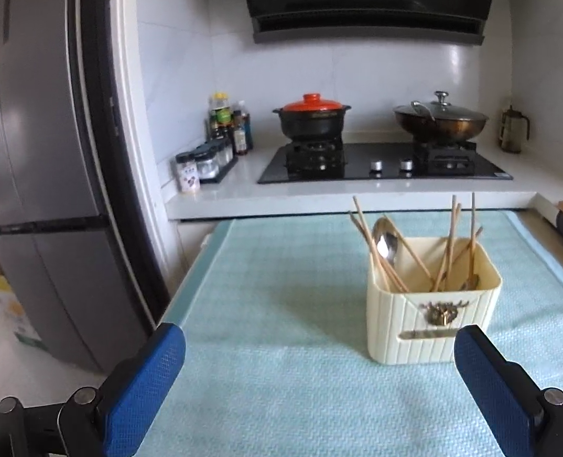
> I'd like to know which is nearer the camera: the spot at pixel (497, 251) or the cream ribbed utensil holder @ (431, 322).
The cream ribbed utensil holder @ (431, 322) sits closer.
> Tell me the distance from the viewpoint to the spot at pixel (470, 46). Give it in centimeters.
100.9 centimeters or so.
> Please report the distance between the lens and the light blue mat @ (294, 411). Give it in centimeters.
Around 34.6 centimeters.
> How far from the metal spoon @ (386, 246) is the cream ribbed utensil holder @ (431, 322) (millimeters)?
Looks like 125 millimeters.
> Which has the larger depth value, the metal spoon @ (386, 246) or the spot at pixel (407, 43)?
The spot at pixel (407, 43) is further.
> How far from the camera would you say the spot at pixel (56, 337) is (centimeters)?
The spot at pixel (56, 337) sits about 120.6 centimeters away.
